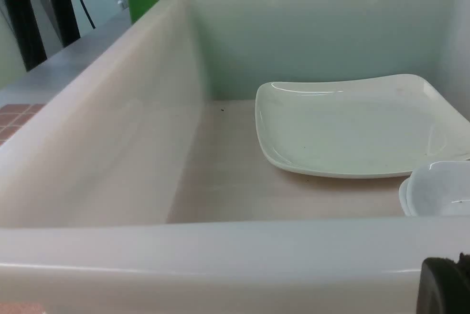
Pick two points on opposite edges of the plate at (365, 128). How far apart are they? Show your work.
Actual span: about 23.4 cm
Edges: (257, 134), (468, 121)
Apparent span = sqrt((468 - 257)^2 + (134 - 121)^2) = 211 px
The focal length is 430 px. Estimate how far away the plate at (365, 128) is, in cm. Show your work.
Depth = focal length * actual span / apparent span = 430 * 23.4 / 211 = 47.7 cm
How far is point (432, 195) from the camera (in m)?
0.37
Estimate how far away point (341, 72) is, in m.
0.59
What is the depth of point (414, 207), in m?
0.34
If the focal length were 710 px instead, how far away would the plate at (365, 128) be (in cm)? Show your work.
Depth = focal length * actual span / apparent span = 710 * 23.4 / 211 = 78.7 cm
